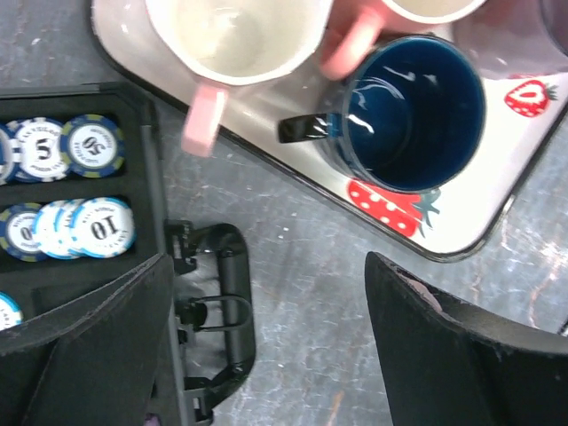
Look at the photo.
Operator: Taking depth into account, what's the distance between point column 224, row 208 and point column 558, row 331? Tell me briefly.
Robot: About 35 cm, straight-line.
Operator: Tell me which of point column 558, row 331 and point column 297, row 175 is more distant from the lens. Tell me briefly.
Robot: Point column 558, row 331 is the more distant one.
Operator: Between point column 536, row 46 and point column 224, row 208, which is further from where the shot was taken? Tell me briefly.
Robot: I think point column 224, row 208.
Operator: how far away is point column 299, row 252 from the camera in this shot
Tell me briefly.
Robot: Roughly 32 cm.
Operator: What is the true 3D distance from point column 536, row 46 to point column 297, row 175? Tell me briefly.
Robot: Looks like 17 cm.
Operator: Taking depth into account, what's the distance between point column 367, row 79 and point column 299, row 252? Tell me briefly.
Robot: About 14 cm.
